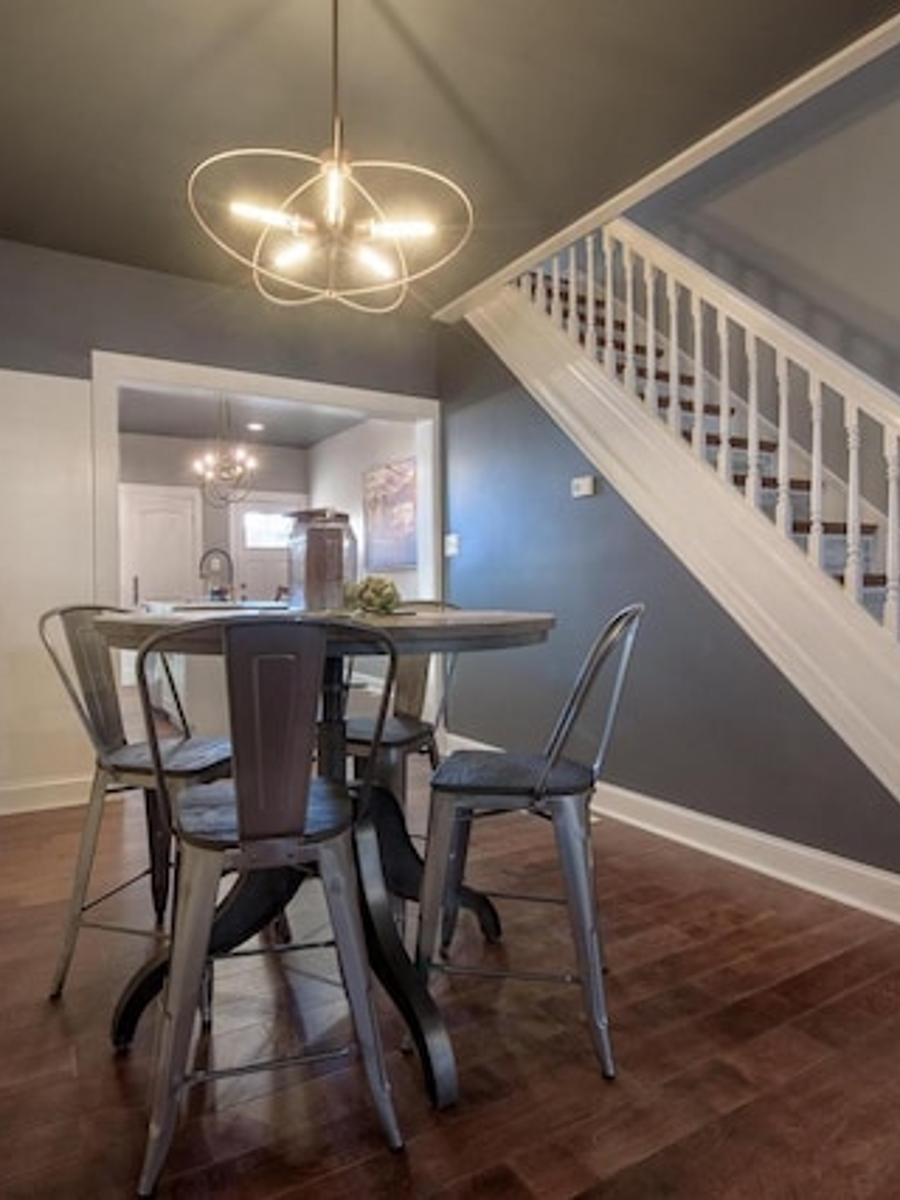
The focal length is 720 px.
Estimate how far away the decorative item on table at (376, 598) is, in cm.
184.6
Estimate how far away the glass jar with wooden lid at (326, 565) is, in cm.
193.6
